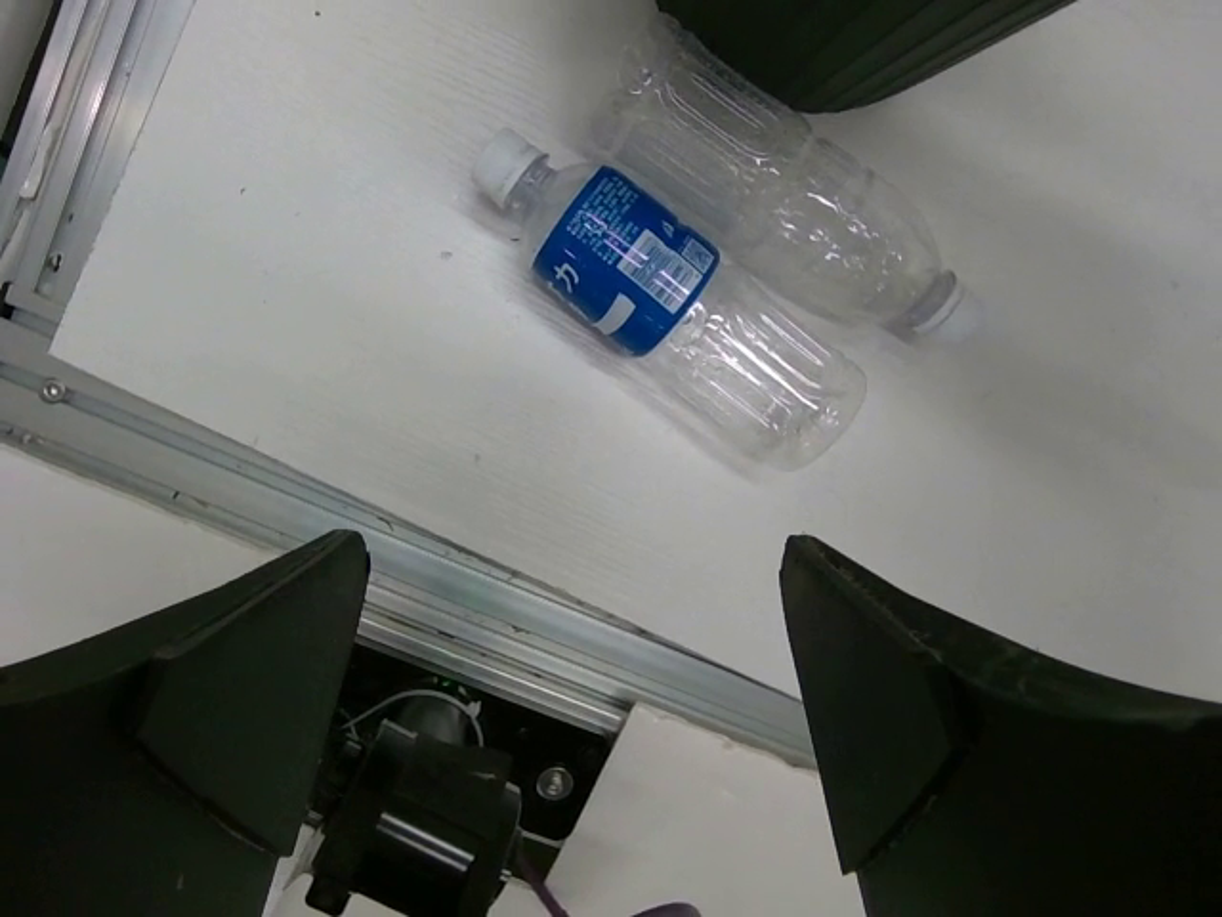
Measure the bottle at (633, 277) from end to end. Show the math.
Real size ≈ 21.3 cm
Opposite edges: (485, 151), (830, 444)
Apparent size = √((830 - 485)² + (444 - 151)²) = 453 px
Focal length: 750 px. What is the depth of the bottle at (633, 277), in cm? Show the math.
Distance from the camera = focal length × real size / apparent size = 750 × 21.3 / 453 = 35.3 cm
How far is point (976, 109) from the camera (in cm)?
38.7
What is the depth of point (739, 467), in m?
0.408
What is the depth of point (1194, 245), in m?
0.409
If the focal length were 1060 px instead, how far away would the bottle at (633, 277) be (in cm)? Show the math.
Distance from the camera = focal length × real size / apparent size = 1060 × 21.3 / 453 = 49.8 cm
